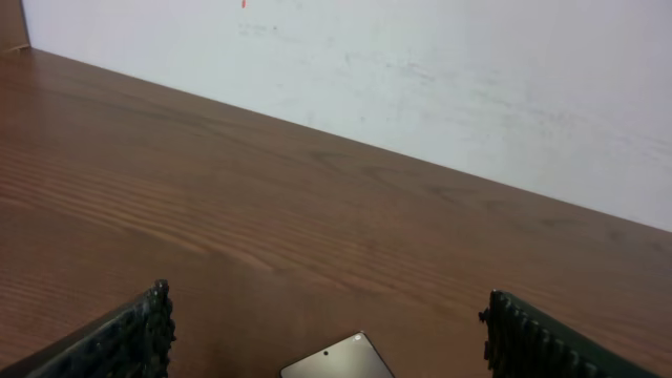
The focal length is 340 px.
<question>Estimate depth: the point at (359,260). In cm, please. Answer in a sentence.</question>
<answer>The depth is 36.0 cm.</answer>
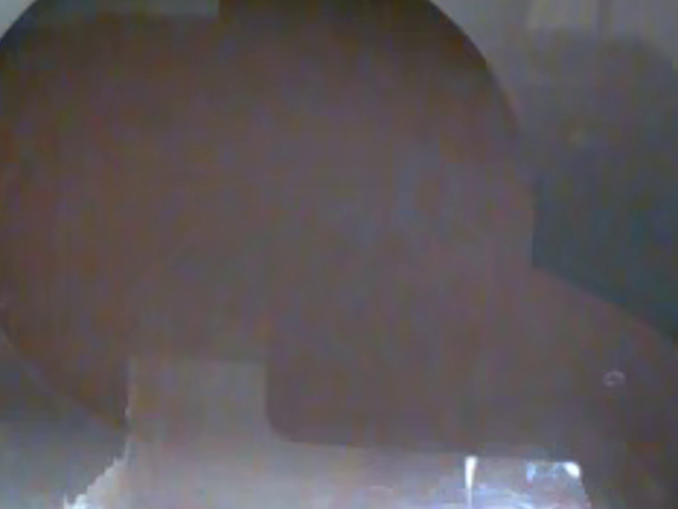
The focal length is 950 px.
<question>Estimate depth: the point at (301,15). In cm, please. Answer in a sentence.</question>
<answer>The depth is 7.3 cm.</answer>
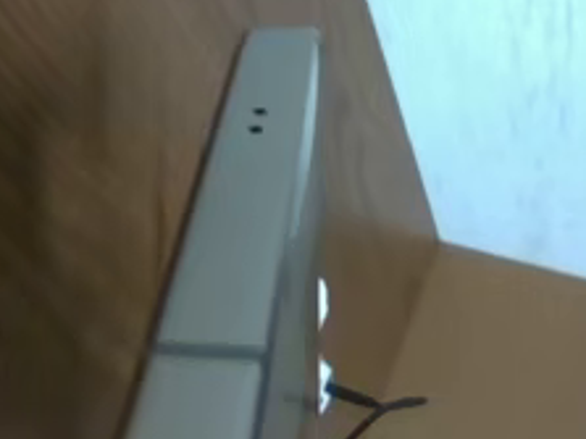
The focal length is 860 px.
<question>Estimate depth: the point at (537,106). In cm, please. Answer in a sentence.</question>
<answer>The depth is 74.7 cm.</answer>
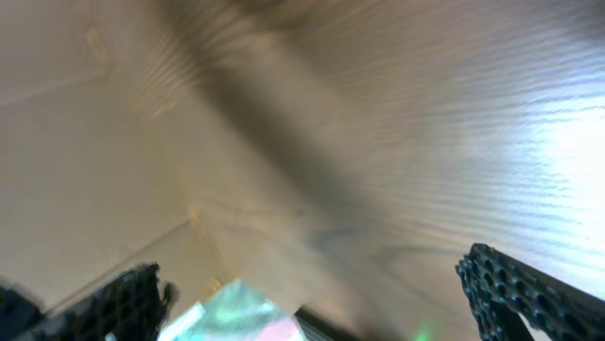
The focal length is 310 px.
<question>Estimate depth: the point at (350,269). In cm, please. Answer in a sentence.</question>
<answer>The depth is 33.1 cm.</answer>
